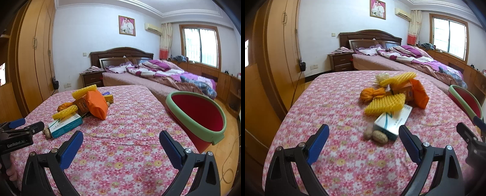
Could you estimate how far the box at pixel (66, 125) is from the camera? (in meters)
0.186
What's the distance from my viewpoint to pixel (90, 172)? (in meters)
0.109
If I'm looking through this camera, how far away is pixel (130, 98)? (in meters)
0.351
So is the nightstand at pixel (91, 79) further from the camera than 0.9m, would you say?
yes
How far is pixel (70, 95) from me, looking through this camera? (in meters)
0.425
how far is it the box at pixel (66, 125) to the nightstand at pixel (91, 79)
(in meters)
1.804
